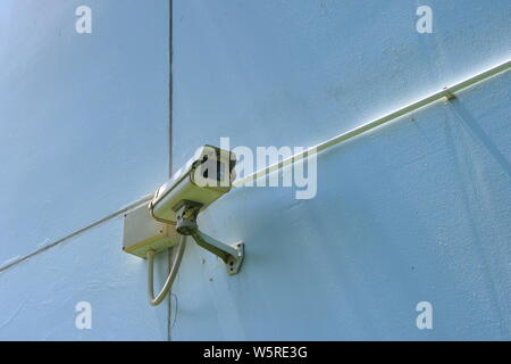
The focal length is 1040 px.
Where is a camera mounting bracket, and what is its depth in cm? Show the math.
Position in the image: (206, 240)
Edge pixels: (177, 209), (240, 266)
Span in the image = √((240 − 177)² + (266 − 209)²) = 85 px
Actual span ≈ 23.7 cm
Distance = focal length × actual span / span in the image = 1040 × 23.7 / 85 = 290.0 cm
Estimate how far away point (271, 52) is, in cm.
312.8
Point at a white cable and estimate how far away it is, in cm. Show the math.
Position in the image: (169, 274)
Edge pixels: (150, 303), (182, 236)
Span in the image = √((182 − 150)² + (303 − 236)²) = 74 px
Actual span ≈ 21.0 cm
Distance = focal length × actual span / span in the image = 1040 × 21.0 / 74 = 295.1 cm
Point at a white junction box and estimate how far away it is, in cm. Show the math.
Position in the image: (147, 233)
Edge pixels: (124, 225), (177, 242)
Span in the image = √((177 − 124)² + (242 − 225)²) = 56 px
Actual span ≈ 17.2 cm
Distance = focal length × actual span / span in the image = 1040 × 17.2 / 56 = 319.4 cm
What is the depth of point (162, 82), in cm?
353.7
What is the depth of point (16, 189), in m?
4.187
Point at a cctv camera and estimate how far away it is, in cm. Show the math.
Position in the image: (199, 198)
Edge pixels: (195, 152), (228, 273)
Span in the image = √((228 − 195)² + (273 − 152)²) = 125 px
Actual span ≈ 34.5 cm
Distance = focal length × actual span / span in the image = 1040 × 34.5 / 125 = 287.0 cm
